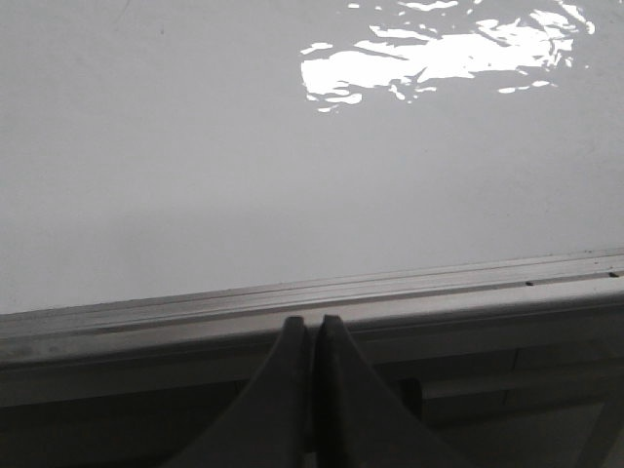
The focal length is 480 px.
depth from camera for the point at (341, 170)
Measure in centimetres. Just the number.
24
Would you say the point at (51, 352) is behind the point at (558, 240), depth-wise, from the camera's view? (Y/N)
N
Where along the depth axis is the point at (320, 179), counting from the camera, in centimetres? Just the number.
24
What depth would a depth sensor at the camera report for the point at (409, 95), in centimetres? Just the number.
25
